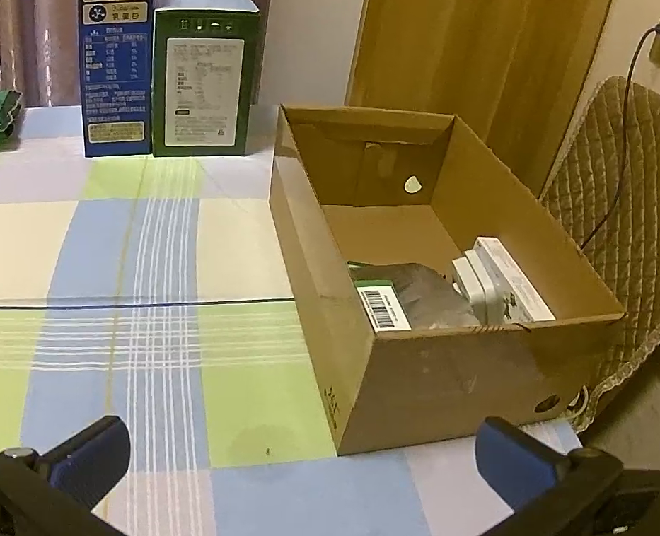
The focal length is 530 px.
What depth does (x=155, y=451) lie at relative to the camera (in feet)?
1.138

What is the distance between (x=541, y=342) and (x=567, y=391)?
9.5 cm

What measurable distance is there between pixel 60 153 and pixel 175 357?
1.283 ft

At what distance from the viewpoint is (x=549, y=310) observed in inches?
17.42

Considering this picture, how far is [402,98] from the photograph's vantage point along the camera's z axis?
0.890m

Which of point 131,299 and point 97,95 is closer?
point 131,299

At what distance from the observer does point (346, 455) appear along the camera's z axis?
37.3 centimetres

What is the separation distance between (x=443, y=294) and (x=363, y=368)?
0.151 metres

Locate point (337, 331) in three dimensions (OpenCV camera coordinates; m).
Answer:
(0.005, 0.043, 0.361)

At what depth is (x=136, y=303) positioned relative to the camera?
458mm

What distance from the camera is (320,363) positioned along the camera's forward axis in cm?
40.8

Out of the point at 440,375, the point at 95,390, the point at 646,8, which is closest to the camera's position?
the point at 440,375

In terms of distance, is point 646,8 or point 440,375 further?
point 646,8

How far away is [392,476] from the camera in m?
0.365

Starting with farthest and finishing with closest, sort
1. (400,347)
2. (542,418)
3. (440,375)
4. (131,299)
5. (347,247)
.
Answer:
(347,247) → (131,299) → (542,418) → (440,375) → (400,347)

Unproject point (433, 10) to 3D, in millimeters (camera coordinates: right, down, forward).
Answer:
(174, -428, 791)

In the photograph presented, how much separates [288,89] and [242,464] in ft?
3.542

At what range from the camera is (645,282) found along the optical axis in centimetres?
75.8

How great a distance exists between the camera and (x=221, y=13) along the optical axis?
1.824 ft

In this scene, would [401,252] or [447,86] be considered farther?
[447,86]

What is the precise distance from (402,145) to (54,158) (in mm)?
449

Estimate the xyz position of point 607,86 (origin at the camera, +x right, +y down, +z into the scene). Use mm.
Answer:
(510, -337, 833)

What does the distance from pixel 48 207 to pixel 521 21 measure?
826 mm
